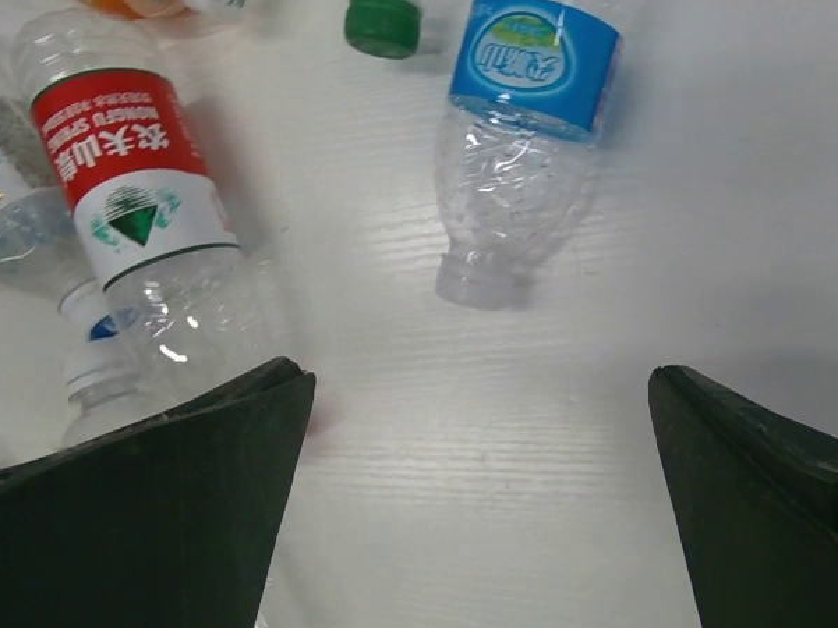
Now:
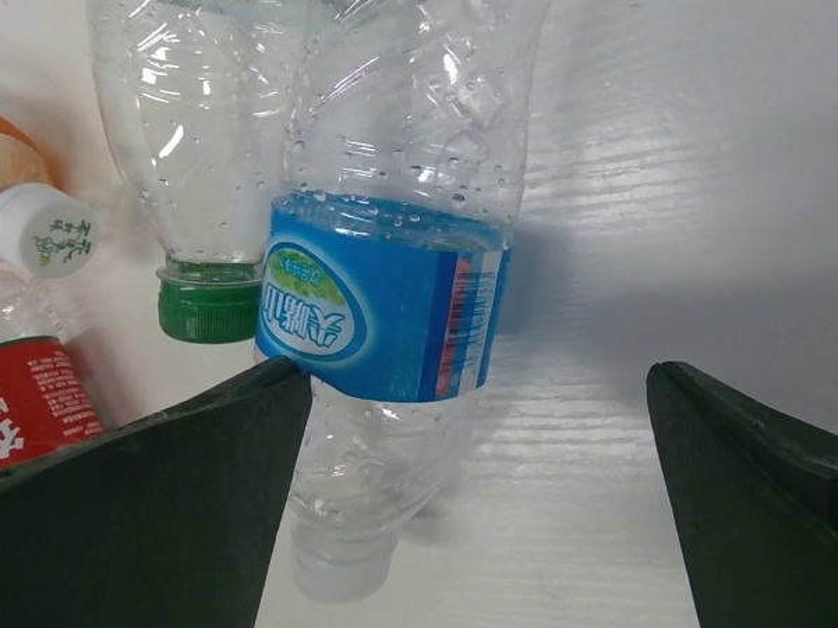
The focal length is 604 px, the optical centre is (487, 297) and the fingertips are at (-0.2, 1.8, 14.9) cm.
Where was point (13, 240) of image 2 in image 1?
out of view
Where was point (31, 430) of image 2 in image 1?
[171, 139]
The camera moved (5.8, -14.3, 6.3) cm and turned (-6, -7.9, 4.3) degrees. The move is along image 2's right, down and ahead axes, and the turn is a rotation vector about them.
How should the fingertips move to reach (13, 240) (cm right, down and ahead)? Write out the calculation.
Same point in image 1: out of view, so can't triangulate
Depth ≈ 19.7 cm
Right of the camera ≈ -15.7 cm
Down from the camera ≈ -1.9 cm
Offset = (right, down, depth) − fingertips = (-15.7, -1.9, 19.7) − (-0.2, 1.8, 14.9) = (-15.5, -3.7, 4.8) cm
Is that point where the fingertips would close? no
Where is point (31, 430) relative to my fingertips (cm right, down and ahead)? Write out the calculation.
Same point in image 1: (171, 139)
Lens distortion: small
Corrected for the turn = (171, 139) rotated by (6, 7.9, -4.3) degrees = (250, 102)
Disparity in y = 102 − 430 = -328 px
Pixels from centre = 102 − 297 = -195 px
Depth = (focal length × move down − pixels from centre × move ahead) / disparity = (604 × (-14.3) − (-195) × 6.3) / (-328) = (-8637.2 − (-1228.5)) / (-328) = -7408.7 / (-328) = 22.6 cm
Right of the camera ≈ -17.3 cm
Down from the camera ≈ 5.1 cm
Offset = (right, down, depth) − fingertips = (-17.3, 5.1, 22.6) − (-0.2, 1.8, 14.9) = (-17.1, 3.3, 7.7) cm
Is that point where the fingertips would close? no
